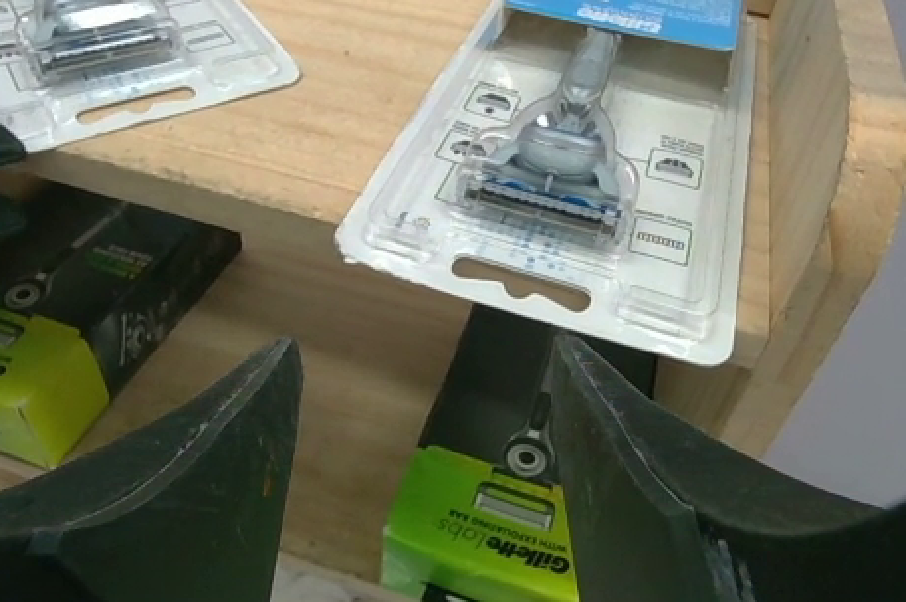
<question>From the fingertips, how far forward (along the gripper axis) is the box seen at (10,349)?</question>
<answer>12.2 cm</answer>
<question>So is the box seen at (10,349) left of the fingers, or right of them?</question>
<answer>left</answer>
